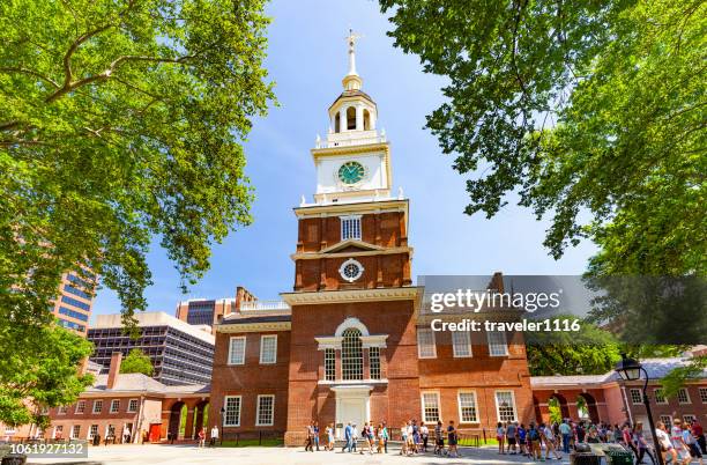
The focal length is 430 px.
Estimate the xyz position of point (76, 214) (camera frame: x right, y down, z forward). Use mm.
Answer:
(-7363, -477, 11312)

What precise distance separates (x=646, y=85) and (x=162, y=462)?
20.9 metres

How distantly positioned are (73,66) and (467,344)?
1072 inches

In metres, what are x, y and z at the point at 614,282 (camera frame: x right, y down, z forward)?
(9.01, 1.74, 14.70)

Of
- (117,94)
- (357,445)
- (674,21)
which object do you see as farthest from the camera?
(357,445)

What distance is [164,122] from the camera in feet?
39.4

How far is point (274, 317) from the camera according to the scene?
32.4 m

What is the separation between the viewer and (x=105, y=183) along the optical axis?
11.3 metres

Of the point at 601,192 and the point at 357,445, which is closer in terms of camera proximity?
the point at 601,192

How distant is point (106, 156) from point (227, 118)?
3321 mm

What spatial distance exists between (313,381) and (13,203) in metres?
18.7

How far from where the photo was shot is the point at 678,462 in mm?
12852

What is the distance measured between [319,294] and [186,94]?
55.1 feet

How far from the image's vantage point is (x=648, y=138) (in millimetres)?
9586

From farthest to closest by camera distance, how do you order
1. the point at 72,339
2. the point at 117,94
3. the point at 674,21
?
the point at 72,339
the point at 117,94
the point at 674,21

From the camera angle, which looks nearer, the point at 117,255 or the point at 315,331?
the point at 117,255

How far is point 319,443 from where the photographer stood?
23.9 metres

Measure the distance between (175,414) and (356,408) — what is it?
25452 mm

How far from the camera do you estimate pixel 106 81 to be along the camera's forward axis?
11.7m

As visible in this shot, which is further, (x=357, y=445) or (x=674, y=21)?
(x=357, y=445)

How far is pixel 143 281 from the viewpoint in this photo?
1370 centimetres

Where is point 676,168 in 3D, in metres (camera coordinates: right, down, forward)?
(7.70, -1.53, 10.14)

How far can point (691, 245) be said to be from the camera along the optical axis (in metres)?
11.2
